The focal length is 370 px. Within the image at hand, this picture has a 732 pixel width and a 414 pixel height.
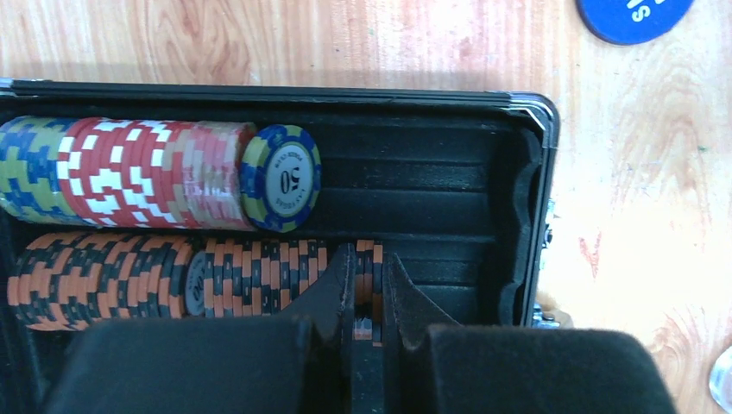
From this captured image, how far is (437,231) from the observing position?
0.521ft

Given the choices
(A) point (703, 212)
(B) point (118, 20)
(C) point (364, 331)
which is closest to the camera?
(C) point (364, 331)

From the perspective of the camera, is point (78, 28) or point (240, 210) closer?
point (240, 210)

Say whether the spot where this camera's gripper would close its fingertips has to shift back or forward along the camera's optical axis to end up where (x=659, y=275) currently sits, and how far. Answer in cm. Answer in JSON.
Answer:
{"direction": "forward", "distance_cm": 3.1}

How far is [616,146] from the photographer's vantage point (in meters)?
0.17

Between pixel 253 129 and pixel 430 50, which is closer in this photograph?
pixel 253 129

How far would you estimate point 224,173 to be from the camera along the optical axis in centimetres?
12.0

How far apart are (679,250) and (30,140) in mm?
270

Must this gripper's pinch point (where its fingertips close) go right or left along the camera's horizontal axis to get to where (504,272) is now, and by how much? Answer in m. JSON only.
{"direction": "right", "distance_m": 0.051}

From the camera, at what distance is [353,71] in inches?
6.19

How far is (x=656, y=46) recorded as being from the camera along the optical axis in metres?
0.15

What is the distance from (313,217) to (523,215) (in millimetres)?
82

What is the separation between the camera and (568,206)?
0.17 m

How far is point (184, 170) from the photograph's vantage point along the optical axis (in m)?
0.12

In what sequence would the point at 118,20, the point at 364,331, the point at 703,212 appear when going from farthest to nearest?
1. the point at 703,212
2. the point at 118,20
3. the point at 364,331

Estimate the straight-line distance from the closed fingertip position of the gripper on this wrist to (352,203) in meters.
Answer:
0.03

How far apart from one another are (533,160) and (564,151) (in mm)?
52

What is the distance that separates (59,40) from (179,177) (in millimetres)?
97

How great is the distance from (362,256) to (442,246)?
48mm

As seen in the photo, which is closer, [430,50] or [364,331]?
[364,331]

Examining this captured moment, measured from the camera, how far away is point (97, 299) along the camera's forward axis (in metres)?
0.13

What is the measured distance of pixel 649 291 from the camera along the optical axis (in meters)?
0.18

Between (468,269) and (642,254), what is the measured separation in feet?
0.29

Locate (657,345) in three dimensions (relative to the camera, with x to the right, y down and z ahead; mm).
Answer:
(147, 70, 190)

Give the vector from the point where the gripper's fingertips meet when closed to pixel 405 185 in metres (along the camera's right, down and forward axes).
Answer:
(0.015, -0.029, 0.009)

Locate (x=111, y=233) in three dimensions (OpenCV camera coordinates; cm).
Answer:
(-10.2, 0.9, 14.5)

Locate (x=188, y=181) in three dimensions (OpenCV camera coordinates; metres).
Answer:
(-0.060, -0.010, 0.120)
